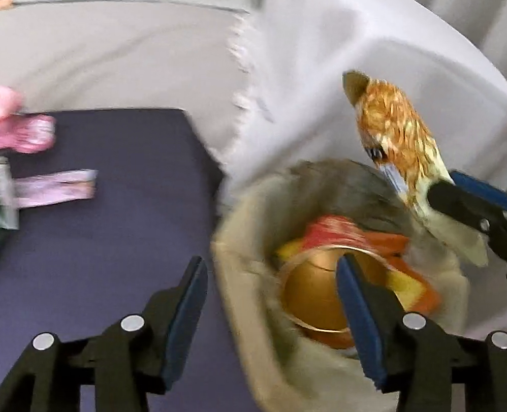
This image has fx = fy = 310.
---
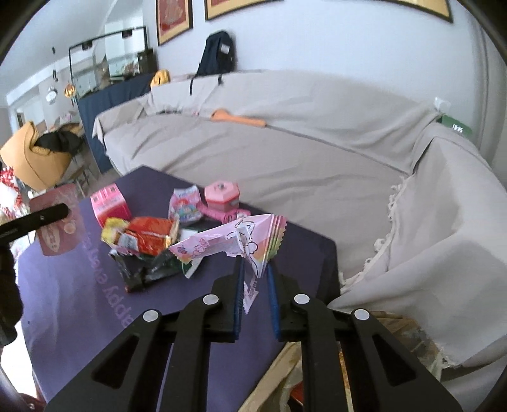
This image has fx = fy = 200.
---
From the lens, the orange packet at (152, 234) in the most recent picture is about 9.2 inches away.
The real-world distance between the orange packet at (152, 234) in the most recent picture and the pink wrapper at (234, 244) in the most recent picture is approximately 6.2 inches.
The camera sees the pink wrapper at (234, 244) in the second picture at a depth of 5.3 inches.
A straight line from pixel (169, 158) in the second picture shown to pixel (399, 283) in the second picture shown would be 29.4 inches long.
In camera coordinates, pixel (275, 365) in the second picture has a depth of 6.3 inches.
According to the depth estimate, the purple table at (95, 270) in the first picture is 7.4 inches from the camera.
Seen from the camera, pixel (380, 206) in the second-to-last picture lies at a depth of 12.7 inches.
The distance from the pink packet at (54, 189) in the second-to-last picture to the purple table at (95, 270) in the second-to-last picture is 2.9 inches.
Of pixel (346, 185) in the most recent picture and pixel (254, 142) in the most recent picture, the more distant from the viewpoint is pixel (254, 142) in the most recent picture.
